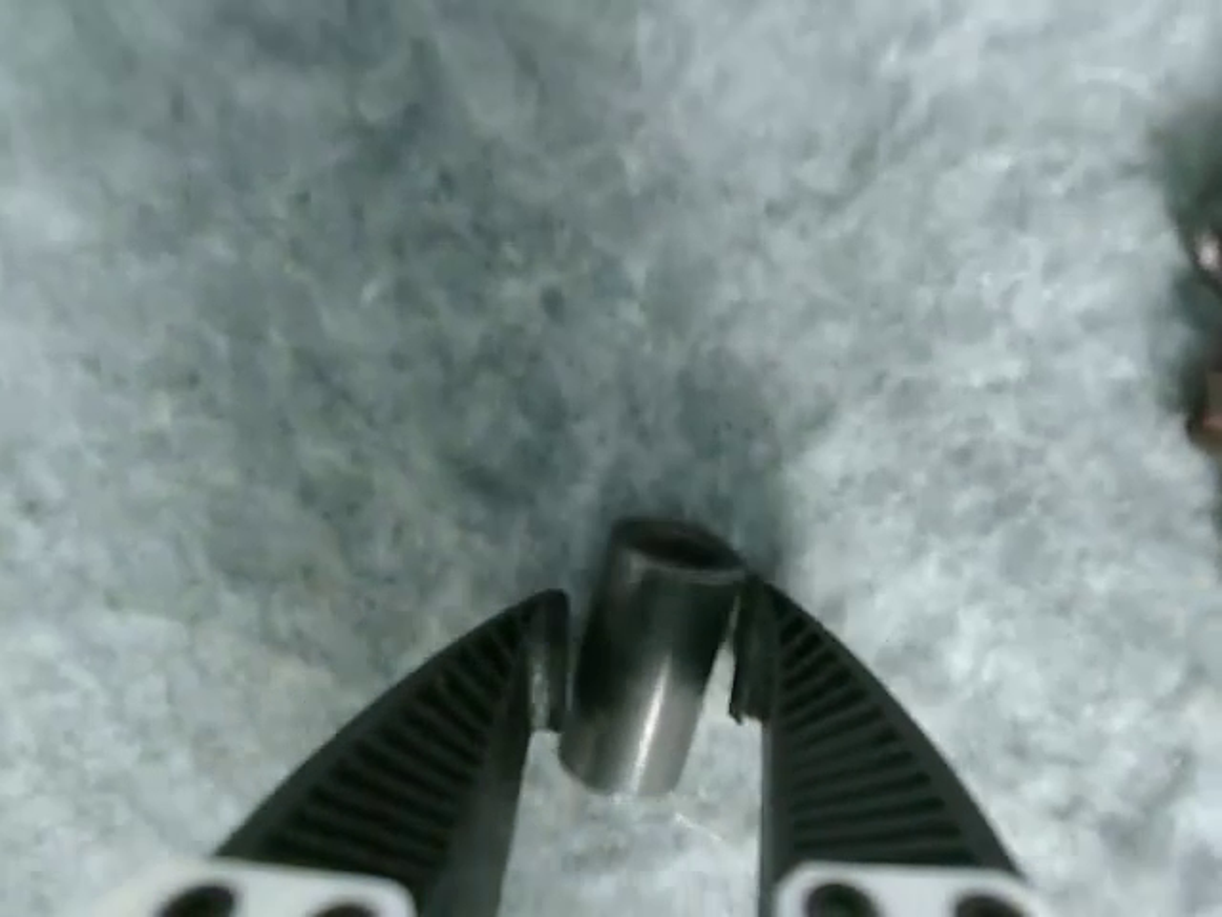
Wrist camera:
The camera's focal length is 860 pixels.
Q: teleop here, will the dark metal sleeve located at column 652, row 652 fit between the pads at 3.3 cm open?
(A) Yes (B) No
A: A
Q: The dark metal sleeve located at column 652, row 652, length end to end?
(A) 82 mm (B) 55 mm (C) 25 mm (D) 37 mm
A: D
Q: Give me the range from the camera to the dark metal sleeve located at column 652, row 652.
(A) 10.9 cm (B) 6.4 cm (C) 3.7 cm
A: A
